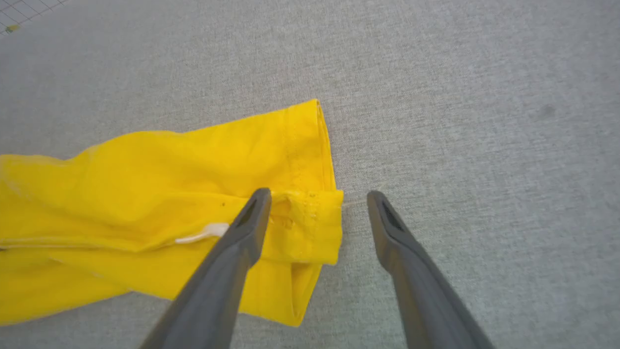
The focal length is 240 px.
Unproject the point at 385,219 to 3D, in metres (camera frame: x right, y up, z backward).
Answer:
(0.027, -0.016, -0.087)

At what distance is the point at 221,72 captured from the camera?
166mm

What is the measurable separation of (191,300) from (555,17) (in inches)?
9.02

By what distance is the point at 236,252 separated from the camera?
7.3cm

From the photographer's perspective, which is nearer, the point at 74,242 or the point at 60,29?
the point at 74,242

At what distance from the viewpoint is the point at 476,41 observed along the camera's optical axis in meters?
0.14

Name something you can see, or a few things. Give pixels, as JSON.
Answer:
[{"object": "yellow hem", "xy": [290, 214]}]

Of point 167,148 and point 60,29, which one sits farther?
point 60,29

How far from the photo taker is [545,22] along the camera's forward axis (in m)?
0.14

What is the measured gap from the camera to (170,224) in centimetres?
12.6

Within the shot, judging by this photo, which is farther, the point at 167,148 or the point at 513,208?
the point at 167,148

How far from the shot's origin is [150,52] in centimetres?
19.0

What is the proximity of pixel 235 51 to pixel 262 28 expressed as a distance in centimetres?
2.6

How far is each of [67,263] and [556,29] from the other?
31.0cm

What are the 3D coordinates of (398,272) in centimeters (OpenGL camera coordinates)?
(2.7, -3.0, -7.4)

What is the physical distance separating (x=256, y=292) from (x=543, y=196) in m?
0.14

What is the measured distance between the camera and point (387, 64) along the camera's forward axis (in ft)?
0.47

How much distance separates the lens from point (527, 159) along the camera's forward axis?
0.11 m
